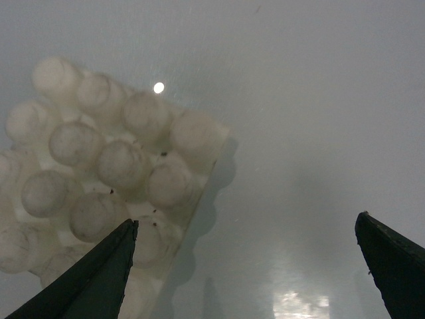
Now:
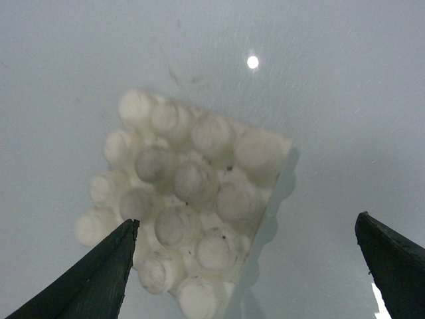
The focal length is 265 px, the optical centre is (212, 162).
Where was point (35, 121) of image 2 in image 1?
out of view
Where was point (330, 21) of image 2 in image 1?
[92, 34]
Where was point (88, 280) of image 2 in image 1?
on the gripper
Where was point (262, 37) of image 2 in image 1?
[35, 43]
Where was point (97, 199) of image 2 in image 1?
out of view
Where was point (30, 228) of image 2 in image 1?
out of view
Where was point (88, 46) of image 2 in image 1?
out of view
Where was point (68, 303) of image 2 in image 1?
on the gripper
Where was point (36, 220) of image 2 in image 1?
out of view
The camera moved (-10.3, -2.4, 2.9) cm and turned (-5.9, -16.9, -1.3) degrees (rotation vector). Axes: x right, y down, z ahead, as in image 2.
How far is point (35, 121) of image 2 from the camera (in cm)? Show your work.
Match in image 1: out of view, so can't triangulate
Depth ≈ 26.5 cm
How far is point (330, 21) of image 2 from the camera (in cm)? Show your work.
Match in image 1: (92, 34)
Lens distortion: small
Corrected for the turn = (92, 34) rotated by (5.9, 16.9, 1.3) degrees = (176, 9)
Shift in x = 176 − 330 = -154 px
Pixels from centre = 176 − 212 = -36 px
Depth = (focal length × move right − pixels from centre × move ahead) ÷ shift = (265 × (-10.3) − (-36) × 2.9) ÷ (-154) = (-2729.5 − (-104.4)) ÷ (-154) = -2625.1 ÷ (-154) = 17.0 cm
